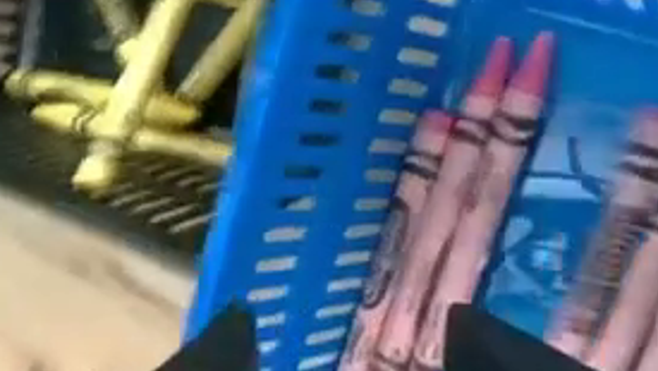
**Question:** For this photo, is the point at (108, 247) or the point at (515, 99) closer to the camera?
**Answer:** point at (515, 99)

**Question:** How far away does the point at (628, 365) sit from the point where this was shot in millimeters? No need to be exact. Leave out the unit.
**Answer:** 158

**Question:** Answer this for the image: the point at (460, 333) closer to the camera than the point at (128, 22)?
**Answer:** yes

**Question:** farther from camera: the point at (214, 111) or the point at (254, 348)?
**Answer:** point at (214, 111)

